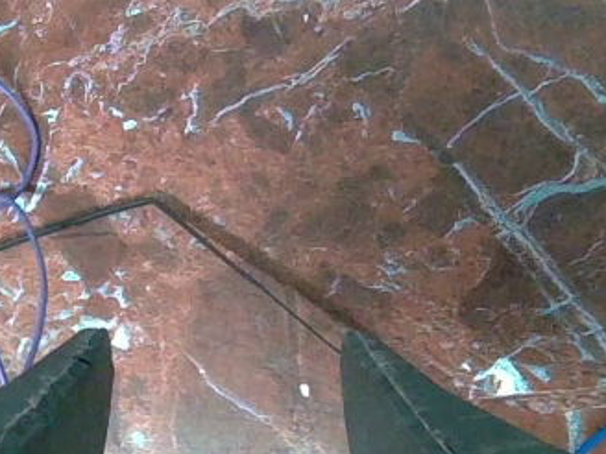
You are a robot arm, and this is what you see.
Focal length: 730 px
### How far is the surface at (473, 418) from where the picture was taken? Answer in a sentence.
The camera is separated from the surface at (473, 418) by 3.8 inches.

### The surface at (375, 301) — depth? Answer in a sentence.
The camera is separated from the surface at (375, 301) by 7.6 inches.

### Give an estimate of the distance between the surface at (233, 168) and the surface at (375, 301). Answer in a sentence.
A straight line from the surface at (233, 168) to the surface at (375, 301) would be 2.1 inches long.

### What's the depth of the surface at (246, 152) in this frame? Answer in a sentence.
From the lens, the surface at (246, 152) is about 8.0 inches away.

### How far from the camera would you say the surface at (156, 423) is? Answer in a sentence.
The depth of the surface at (156, 423) is 8.2 inches.

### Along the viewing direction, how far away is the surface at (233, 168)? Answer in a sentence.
From where the picture was taken, the surface at (233, 168) is about 8.1 inches away.

